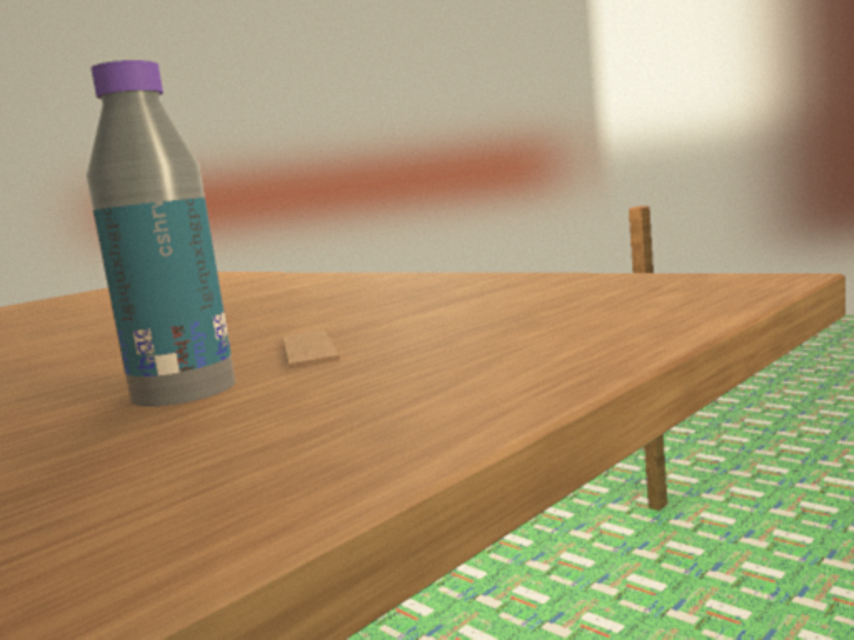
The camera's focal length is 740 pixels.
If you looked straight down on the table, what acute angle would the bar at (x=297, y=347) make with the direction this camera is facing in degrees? approx. 12 degrees
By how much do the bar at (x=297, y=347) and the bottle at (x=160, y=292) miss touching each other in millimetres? approx. 29 millimetres
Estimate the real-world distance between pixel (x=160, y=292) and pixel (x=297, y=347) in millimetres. approx. 108 millimetres
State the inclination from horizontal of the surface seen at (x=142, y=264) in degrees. approx. 90 degrees
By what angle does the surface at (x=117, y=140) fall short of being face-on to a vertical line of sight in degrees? approx. 68 degrees
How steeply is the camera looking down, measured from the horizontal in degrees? approx. 10 degrees
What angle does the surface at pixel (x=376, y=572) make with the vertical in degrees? approx. 0 degrees
